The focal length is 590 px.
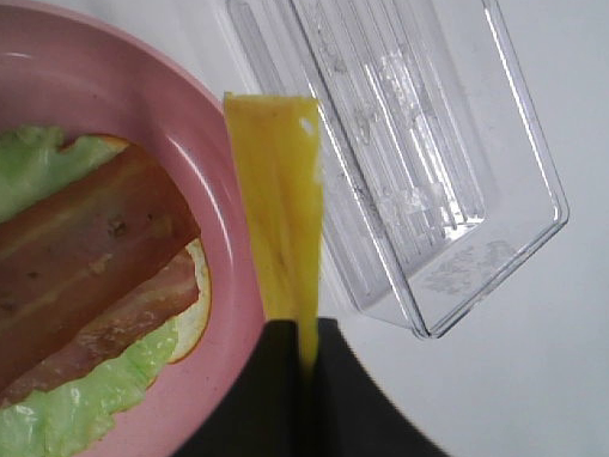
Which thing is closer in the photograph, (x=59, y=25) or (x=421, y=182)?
(x=59, y=25)

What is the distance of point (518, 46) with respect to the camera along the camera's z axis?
406 millimetres

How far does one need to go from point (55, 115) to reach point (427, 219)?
0.21 m

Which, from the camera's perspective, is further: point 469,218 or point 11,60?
point 469,218

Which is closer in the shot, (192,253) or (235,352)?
(192,253)

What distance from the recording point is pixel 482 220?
1.225ft

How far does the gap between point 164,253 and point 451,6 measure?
0.821 feet

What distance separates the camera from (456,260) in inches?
13.25

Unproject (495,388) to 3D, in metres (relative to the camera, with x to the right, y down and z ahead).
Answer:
(0.120, 0.100, 0.377)

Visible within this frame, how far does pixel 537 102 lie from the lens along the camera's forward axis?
416mm

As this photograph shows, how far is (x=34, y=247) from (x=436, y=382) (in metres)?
0.24

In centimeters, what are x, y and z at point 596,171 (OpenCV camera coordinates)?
(22.3, -4.4, 45.6)

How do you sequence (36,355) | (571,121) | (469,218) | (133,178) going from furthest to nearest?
1. (571,121)
2. (469,218)
3. (133,178)
4. (36,355)

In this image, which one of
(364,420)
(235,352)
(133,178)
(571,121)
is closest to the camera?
(364,420)

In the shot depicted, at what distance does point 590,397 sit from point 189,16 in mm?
379

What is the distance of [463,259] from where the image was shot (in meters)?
0.33

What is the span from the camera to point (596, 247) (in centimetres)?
45.1

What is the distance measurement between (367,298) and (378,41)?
143 mm

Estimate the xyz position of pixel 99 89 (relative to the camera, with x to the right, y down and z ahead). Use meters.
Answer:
(-0.078, -0.054, 0.225)

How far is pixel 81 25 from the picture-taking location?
8.11 inches

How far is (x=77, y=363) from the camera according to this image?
201 millimetres

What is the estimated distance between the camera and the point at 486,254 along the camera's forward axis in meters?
0.33

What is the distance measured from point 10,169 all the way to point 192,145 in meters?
0.07
